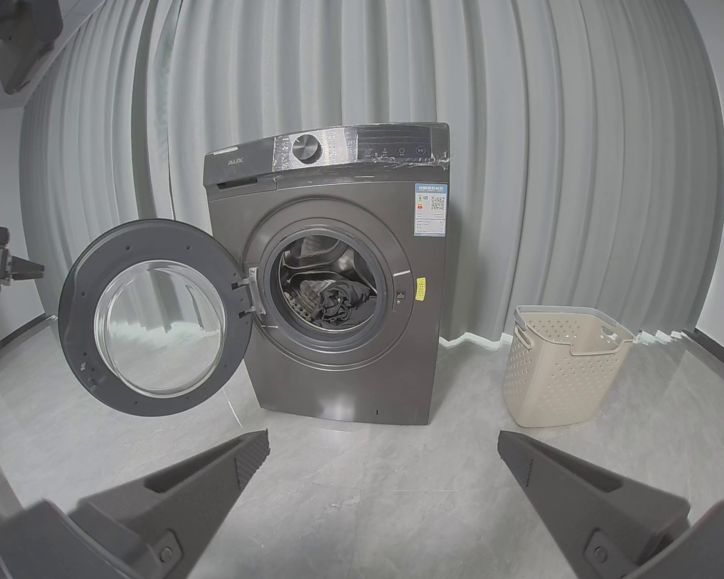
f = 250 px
Which one is farther, camera-wise: the spot at (355, 151) or the spot at (433, 463)? Tell me briefly.
Farther: the spot at (433, 463)
Check which of the spot at (355, 166) and the spot at (278, 310) is farther from the camera. Tell me briefly.
the spot at (278, 310)
Guess how far the spot at (458, 296) is from the lens. Measure in inches. Tell me briefly.
About 43.2 inches.
how far away is the spot at (491, 165) from the camera in this shot
Measure in inches. Tell me briefly.
Depth: 36.5 inches.
